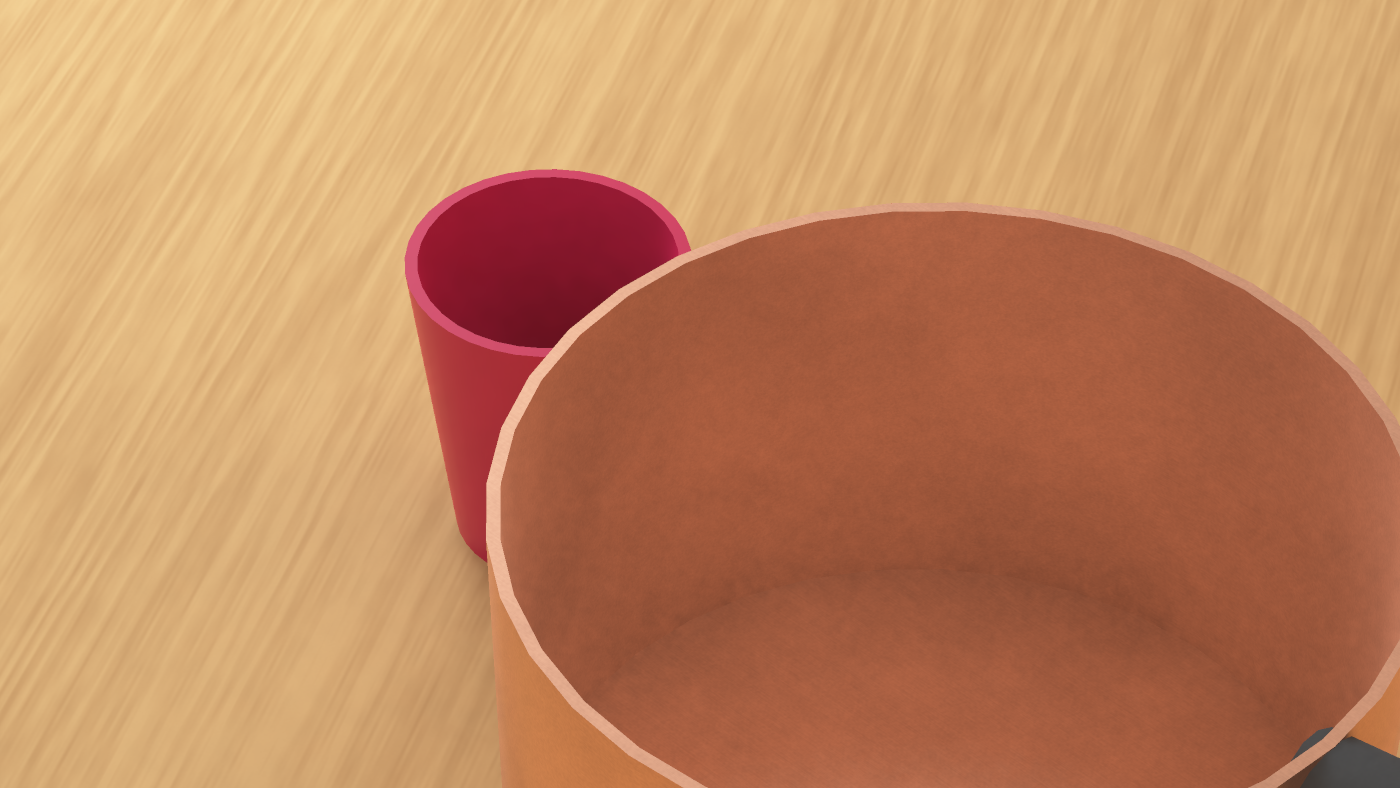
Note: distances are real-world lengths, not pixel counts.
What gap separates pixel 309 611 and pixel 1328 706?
0.24 m

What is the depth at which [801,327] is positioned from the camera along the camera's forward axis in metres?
1.06

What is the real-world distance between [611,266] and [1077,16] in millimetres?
227

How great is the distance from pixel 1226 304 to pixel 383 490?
0.23 metres

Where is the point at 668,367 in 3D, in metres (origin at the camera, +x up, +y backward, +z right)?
(0.006, -1.043, -0.007)

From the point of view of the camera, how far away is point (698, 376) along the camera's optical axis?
41.41 inches

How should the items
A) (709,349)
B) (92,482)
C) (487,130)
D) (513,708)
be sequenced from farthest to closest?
1. (487,130)
2. (92,482)
3. (709,349)
4. (513,708)

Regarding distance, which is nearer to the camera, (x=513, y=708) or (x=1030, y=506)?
(x=513, y=708)

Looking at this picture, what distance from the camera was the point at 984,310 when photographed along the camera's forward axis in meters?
1.06

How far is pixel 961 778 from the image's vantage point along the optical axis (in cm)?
106.4

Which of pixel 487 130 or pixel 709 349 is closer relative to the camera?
pixel 709 349

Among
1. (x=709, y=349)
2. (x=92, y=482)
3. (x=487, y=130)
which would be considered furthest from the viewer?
(x=487, y=130)

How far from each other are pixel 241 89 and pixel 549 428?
0.28 meters

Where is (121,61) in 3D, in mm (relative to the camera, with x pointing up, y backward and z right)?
(91, -1264, -159)

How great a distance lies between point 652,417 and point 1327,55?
1.004ft

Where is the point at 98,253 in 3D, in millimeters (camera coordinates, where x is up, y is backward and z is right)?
(37, -1204, -158)

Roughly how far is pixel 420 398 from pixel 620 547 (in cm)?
11.8

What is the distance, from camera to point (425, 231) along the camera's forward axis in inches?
42.74

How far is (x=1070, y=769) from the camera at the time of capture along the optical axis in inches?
41.97

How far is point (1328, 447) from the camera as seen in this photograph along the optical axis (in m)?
1.02

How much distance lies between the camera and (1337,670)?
1.04 metres

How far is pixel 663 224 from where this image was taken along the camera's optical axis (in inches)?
42.91
